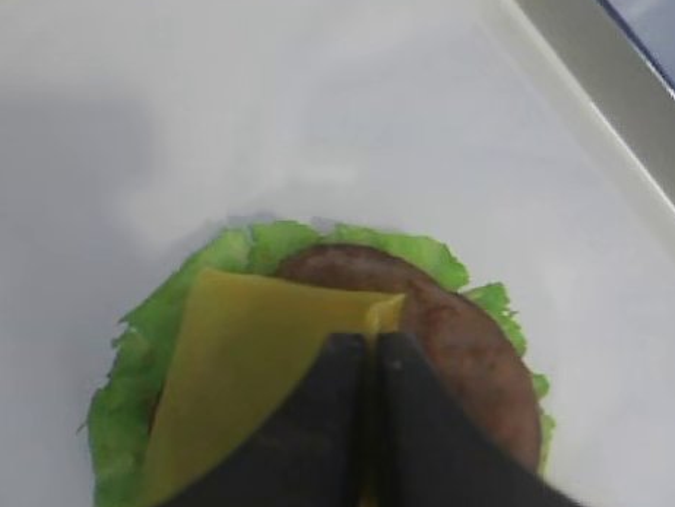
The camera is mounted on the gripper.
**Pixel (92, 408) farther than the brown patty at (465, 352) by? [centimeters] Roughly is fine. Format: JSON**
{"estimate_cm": 3}

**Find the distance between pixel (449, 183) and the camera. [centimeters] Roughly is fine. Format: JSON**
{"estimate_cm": 22}

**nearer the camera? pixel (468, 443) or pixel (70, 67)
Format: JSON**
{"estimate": "pixel (468, 443)"}

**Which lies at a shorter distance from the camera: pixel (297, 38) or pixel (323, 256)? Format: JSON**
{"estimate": "pixel (323, 256)"}

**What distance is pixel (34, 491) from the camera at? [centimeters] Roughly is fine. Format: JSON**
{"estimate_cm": 21}

